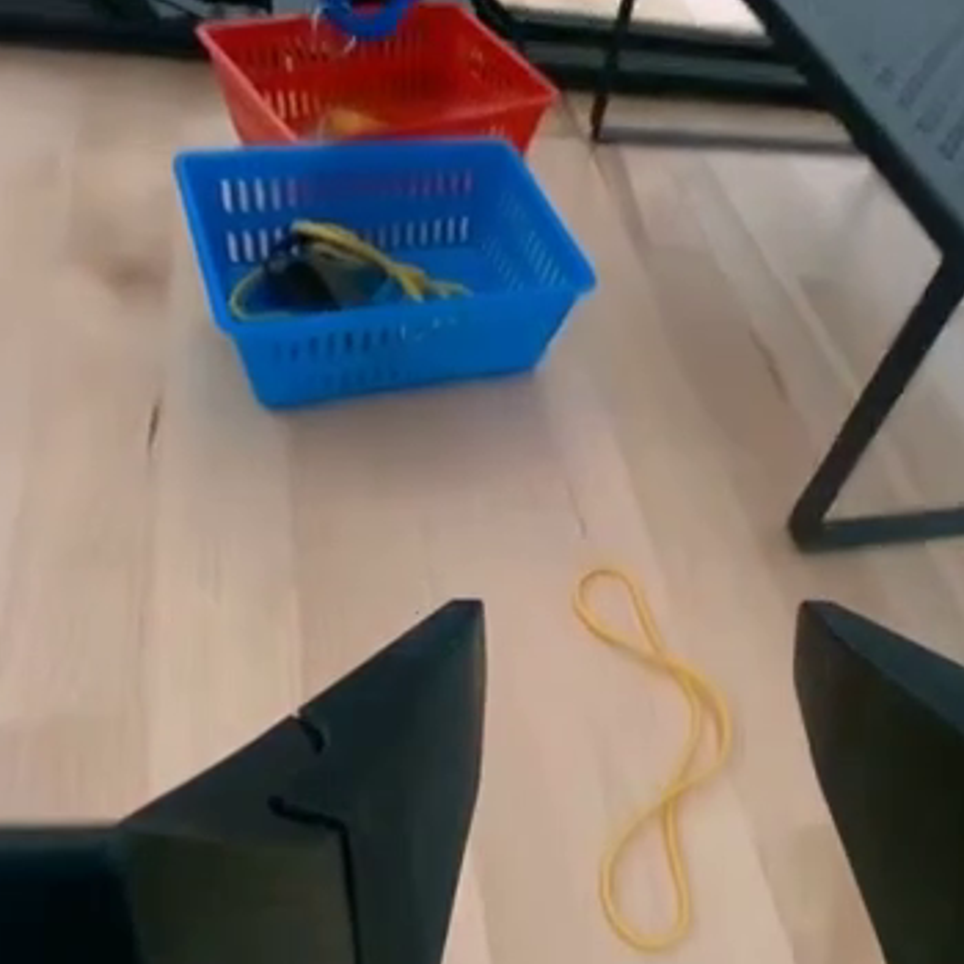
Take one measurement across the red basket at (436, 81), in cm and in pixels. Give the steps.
Physical size ≈ 16.6 cm
Edges: (215, 70), (545, 80)
Apparent size = √((545 − 215)² + (80 − 70)²) = 330 px
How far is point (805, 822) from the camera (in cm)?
30.6
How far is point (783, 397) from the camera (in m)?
0.444
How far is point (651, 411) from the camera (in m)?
0.417
